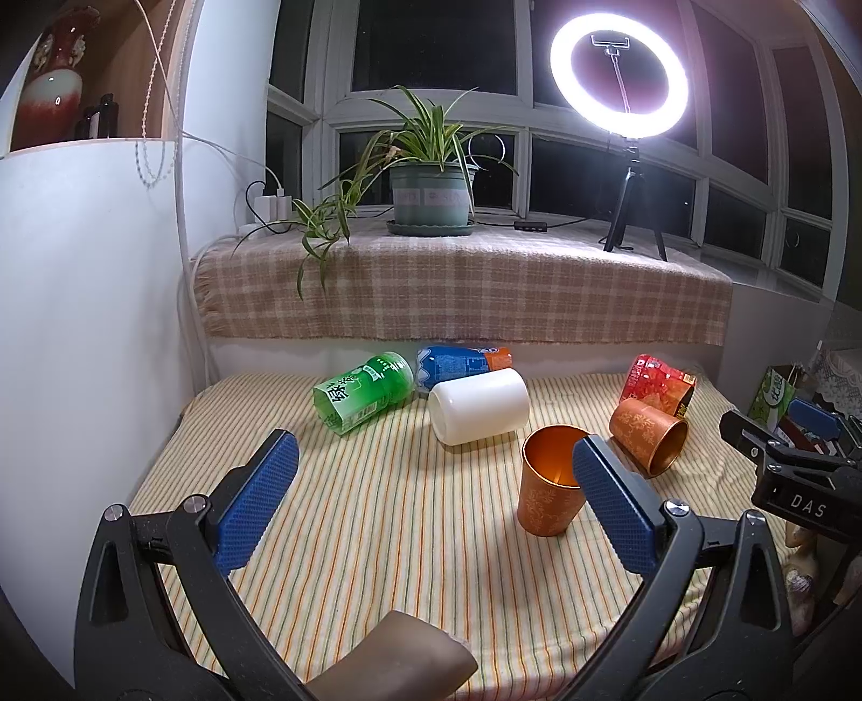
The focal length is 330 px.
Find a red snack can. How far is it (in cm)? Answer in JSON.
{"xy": [660, 385], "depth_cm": 34.7}
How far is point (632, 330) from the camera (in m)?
0.466
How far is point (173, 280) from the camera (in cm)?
39.0
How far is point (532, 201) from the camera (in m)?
1.107
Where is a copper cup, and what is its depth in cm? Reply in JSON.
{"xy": [552, 500], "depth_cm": 21.9}
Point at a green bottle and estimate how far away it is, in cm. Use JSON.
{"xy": [345, 400], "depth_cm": 35.6}
